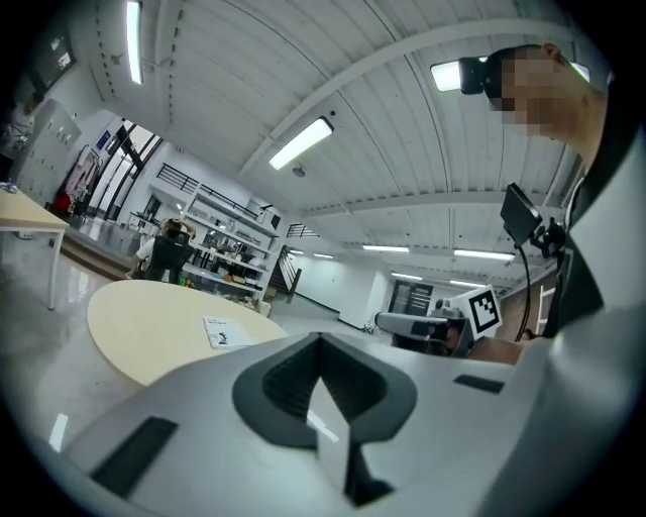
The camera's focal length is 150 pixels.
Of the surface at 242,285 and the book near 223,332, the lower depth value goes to the book near 223,332.
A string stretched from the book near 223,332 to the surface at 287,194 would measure 3.45m.
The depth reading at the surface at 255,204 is 8.15m.
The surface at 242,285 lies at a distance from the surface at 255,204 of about 6.89m.
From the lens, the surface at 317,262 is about 6.74m away.
